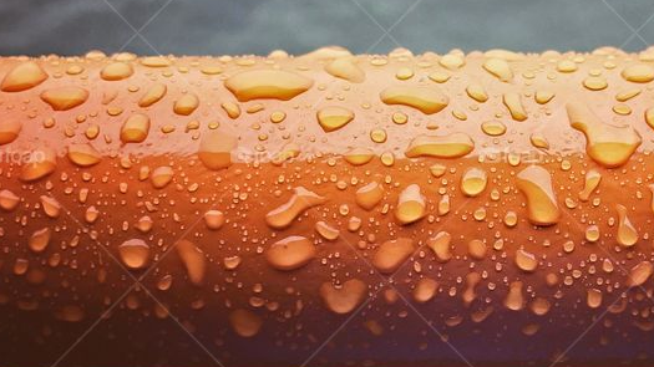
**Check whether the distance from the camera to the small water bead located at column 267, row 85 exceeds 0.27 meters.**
no

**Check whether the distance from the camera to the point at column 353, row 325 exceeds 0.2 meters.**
no

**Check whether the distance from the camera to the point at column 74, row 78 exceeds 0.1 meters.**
yes

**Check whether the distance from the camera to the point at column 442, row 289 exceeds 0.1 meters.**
yes

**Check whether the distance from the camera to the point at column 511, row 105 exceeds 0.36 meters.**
no

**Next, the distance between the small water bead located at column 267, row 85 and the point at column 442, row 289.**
4.2 centimeters

